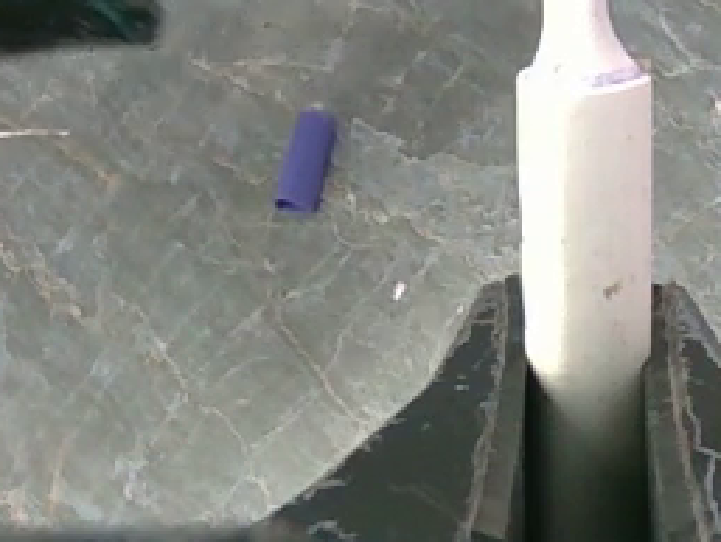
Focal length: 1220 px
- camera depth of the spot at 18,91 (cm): 45.0
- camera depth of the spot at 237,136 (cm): 40.4
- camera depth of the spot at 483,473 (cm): 9.1
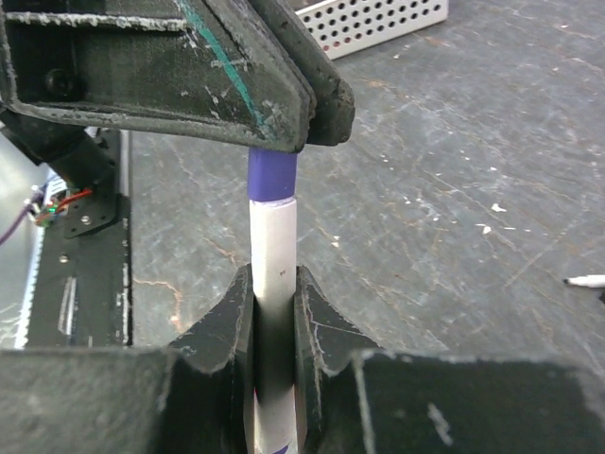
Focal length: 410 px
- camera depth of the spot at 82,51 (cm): 10.4
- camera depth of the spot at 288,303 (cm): 11.4
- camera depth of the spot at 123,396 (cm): 3.2
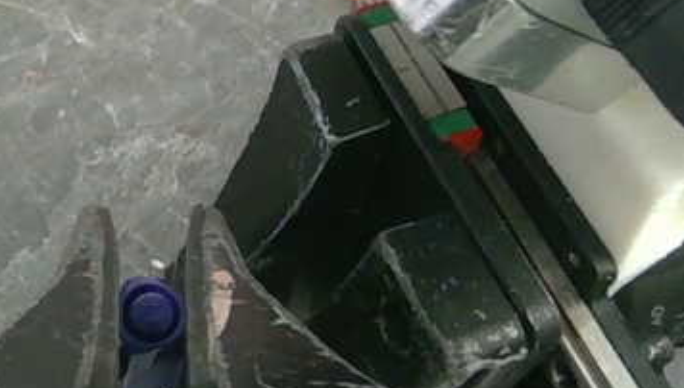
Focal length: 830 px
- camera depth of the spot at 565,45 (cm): 8.9
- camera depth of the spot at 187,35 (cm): 34.8
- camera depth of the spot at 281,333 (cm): 9.2
